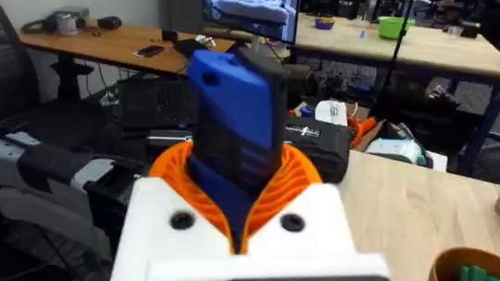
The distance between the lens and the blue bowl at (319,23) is 242.0 cm.
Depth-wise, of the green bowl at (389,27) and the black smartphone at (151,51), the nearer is the black smartphone.
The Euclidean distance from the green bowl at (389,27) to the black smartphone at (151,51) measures 160.3 cm.
